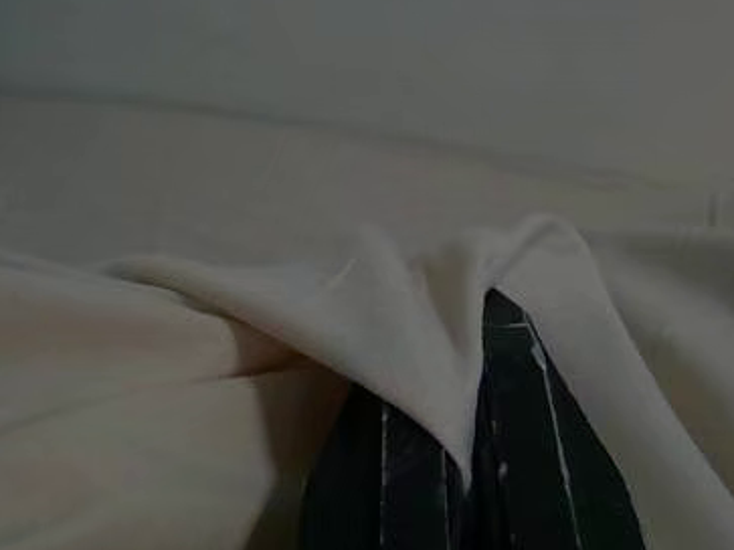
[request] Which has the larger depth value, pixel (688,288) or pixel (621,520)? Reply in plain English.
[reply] pixel (688,288)
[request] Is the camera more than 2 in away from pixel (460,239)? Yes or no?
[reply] Yes.
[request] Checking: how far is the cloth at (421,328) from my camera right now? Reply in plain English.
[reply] That's 3.5 in.
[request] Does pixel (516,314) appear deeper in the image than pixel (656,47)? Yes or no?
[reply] No.
